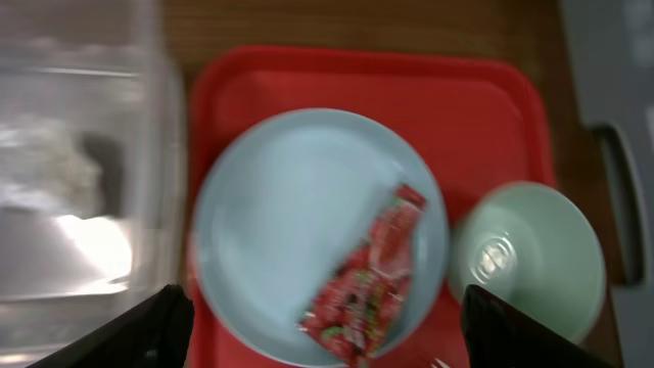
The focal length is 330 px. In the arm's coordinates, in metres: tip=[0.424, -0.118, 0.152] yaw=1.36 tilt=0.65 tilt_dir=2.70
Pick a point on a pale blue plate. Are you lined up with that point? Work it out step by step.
Pale blue plate: at (287, 205)
Where the gripper would land if lowered vertically: (289, 265)
Error right in the image ≈ -0.002 m
Error up in the image ≈ 0.044 m
Image right, in the arm's axes = (cos(yaw), sin(yaw)) = (cos(1.36), sin(1.36)) = (0.209, 0.978)
Image up, in the arm's axes = (-sin(yaw), cos(yaw)) = (-0.978, 0.209)
Move = error right * image right + error up * image up = -0.002 * (0.209, 0.978) + 0.044 * (-0.978, 0.209) = (-0.043, 0.007) m
Target = tip + move = (0.424, -0.118) + (-0.043, 0.007) = (0.381, -0.111) m
Length of the move = sqrt((-0.043)^2 + 0.007^2) = 0.044 m
Lined up (within 0.02 m)? 0.044 >= 0.02, so no
